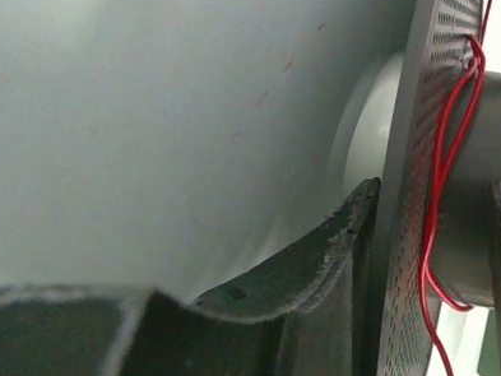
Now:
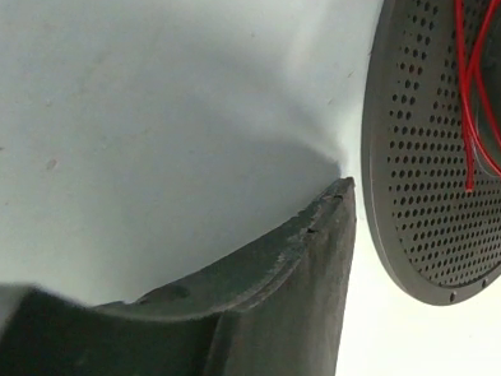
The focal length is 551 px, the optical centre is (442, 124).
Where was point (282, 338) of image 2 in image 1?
on the gripper
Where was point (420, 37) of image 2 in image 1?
moved
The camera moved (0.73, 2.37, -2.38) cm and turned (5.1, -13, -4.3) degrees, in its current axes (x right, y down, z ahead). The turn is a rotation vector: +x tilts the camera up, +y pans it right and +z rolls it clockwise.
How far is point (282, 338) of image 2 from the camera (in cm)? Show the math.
Same point in image 1: it moves with the camera, so can't triangulate
Depth ≈ 7.8 cm
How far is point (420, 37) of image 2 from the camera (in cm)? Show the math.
Same point in image 1: it moved, so can't triangulate
Depth ≈ 16.1 cm
